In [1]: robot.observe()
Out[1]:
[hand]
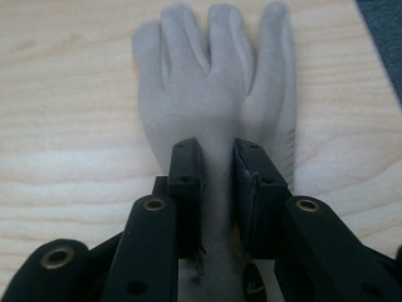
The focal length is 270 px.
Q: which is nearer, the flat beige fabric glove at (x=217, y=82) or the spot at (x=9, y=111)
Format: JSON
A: {"estimate": "flat beige fabric glove at (x=217, y=82)"}
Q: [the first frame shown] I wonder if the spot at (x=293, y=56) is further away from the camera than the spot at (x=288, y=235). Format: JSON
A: {"estimate": true}
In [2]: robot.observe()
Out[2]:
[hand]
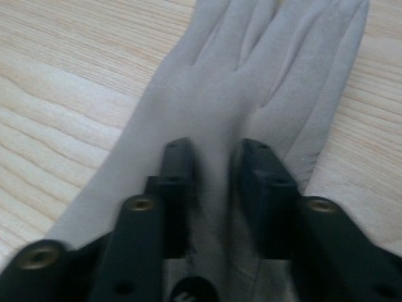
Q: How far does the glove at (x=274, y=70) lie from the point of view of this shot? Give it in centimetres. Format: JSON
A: {"estimate_cm": 12.5}
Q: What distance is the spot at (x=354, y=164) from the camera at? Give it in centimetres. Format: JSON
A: {"estimate_cm": 12.2}
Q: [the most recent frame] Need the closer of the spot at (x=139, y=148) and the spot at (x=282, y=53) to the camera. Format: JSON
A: {"estimate": "spot at (x=139, y=148)"}
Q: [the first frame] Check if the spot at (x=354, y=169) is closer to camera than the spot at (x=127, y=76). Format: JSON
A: {"estimate": true}
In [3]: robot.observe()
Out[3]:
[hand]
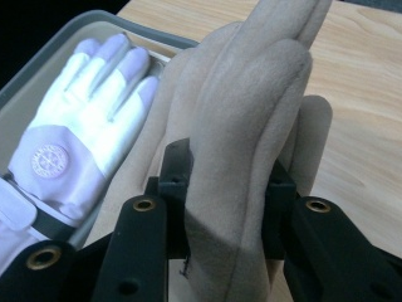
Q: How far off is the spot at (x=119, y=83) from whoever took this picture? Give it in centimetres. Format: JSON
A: {"estimate_cm": 24.7}
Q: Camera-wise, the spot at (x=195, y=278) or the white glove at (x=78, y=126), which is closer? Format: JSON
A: {"estimate": "spot at (x=195, y=278)"}
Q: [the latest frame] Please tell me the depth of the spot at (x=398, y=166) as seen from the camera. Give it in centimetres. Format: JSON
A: {"estimate_cm": 23.0}
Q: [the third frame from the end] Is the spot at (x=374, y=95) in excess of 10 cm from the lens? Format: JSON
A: {"estimate": true}
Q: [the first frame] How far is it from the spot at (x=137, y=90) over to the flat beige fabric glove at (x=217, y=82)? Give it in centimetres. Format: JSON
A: {"estimate_cm": 5.8}
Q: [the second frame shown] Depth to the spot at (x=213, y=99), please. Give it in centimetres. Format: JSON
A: {"estimate_cm": 11.2}
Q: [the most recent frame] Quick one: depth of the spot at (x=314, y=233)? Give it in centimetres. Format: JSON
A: {"estimate_cm": 6.4}
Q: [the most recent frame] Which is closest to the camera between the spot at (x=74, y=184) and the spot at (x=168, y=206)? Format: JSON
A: {"estimate": "spot at (x=168, y=206)"}
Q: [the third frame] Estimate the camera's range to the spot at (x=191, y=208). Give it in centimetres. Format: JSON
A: {"estimate_cm": 7.7}
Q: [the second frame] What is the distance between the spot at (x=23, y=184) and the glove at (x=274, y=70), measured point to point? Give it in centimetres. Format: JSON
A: {"estimate_cm": 12.0}
